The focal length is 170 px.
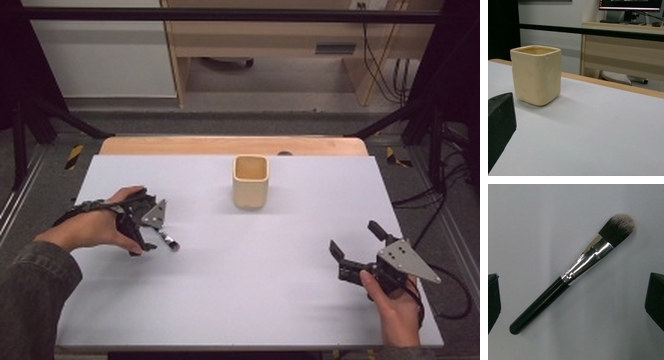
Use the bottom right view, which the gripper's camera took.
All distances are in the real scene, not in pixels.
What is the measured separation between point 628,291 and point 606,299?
0.058ft

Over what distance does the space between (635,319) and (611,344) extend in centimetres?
2.9

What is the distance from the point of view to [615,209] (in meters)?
0.134

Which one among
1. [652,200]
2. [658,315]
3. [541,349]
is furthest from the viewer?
[541,349]

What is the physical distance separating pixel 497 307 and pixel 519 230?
90mm

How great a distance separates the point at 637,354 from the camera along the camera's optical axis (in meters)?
0.138

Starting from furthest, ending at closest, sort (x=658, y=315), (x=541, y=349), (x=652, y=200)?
(x=541, y=349)
(x=652, y=200)
(x=658, y=315)

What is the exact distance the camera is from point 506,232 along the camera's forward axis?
0.516 feet

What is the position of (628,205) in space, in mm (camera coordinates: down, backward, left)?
(-51, -132, -39)

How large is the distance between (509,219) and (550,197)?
4.6 cm

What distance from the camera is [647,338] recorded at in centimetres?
13.6

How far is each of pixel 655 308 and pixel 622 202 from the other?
0.082 meters

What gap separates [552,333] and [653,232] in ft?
0.388

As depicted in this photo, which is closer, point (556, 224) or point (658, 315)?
point (658, 315)

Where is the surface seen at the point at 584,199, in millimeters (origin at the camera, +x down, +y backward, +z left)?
(-60, -139, -6)

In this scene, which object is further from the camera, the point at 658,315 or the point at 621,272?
the point at 621,272

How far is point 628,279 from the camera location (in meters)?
0.136

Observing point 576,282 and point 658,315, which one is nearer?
point 658,315

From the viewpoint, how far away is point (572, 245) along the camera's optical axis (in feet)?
0.471

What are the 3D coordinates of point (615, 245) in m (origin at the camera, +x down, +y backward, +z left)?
(-0.020, -0.130, -0.029)

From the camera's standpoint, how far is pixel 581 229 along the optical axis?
141mm

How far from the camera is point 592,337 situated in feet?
0.476

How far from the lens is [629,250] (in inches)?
5.28
